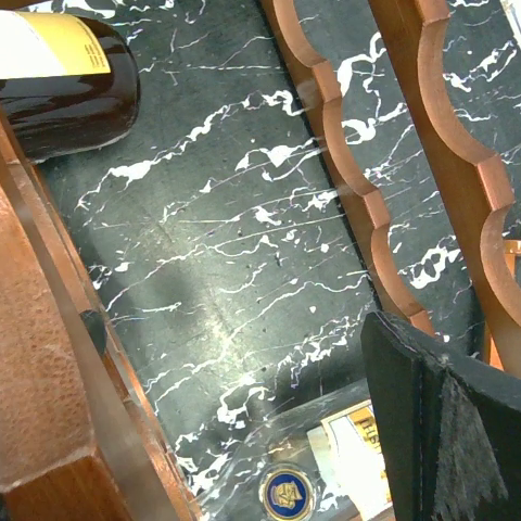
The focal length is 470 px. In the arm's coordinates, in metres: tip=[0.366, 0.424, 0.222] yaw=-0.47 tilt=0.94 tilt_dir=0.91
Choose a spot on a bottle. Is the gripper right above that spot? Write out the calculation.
Bottle: pixel (55, 59)
Going straight down, the gripper lands at: (177, 300)
Offset right in the picture ≈ -0.062 m
Offset up in the picture ≈ 0.103 m
Picture right, in the arm's axes = (cos(yaw), sin(yaw)) = (cos(-0.47), sin(-0.47)) = (0.892, -0.453)
Picture up, in the arm's axes = (-sin(yaw), cos(yaw)) = (0.453, 0.892)
Move = offset right · picture right + offset up · picture up = -0.062 · (0.892, -0.453) + 0.103 · (0.453, 0.892) = (-0.009, 0.120) m
Goal = tip + move = (0.366, 0.424) + (-0.009, 0.120) = (0.357, 0.544) m
Distance to move = √((-0.009)² + 0.120²) = 0.120 m
Lined up (within 0.02 m)? 0.120 ≥ 0.02, so no
